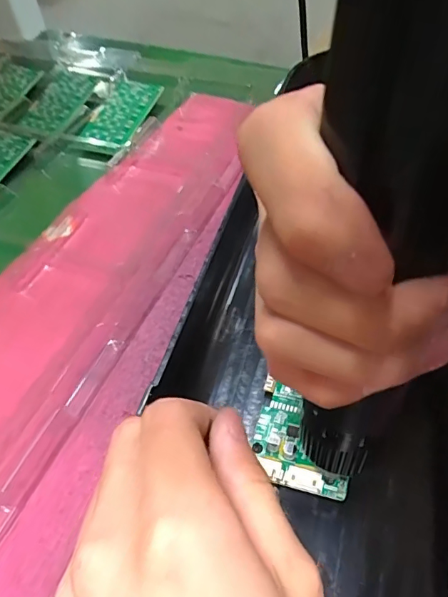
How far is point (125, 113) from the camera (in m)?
0.440
